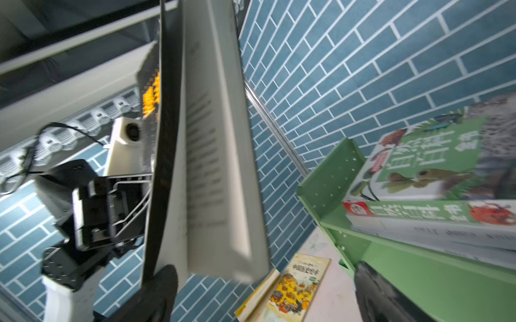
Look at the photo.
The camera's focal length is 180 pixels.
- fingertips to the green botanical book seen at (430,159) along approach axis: 14.9 centimetres.
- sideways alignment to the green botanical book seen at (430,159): Right: 21.8 centimetres.
